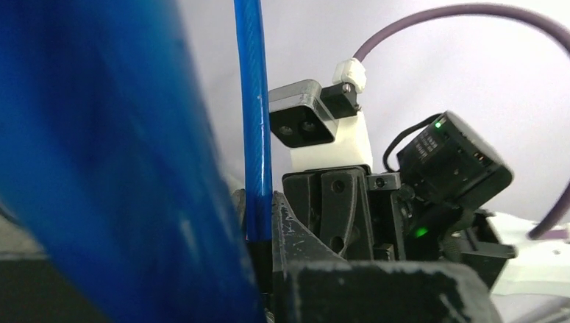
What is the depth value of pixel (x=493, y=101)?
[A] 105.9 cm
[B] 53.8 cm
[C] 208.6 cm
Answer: B
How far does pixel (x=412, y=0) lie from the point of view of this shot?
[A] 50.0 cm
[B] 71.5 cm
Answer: A
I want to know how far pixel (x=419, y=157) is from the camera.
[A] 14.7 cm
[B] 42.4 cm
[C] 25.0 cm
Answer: C
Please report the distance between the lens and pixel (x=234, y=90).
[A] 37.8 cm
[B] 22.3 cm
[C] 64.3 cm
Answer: C
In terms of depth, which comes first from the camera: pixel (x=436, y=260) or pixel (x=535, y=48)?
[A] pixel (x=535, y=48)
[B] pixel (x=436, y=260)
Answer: B
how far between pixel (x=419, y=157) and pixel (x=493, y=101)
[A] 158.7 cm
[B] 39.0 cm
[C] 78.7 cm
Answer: B
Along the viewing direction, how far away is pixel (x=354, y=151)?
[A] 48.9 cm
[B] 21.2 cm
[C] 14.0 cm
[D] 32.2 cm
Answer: B
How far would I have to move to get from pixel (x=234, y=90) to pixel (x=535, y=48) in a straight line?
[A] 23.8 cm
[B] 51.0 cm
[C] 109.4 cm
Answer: B
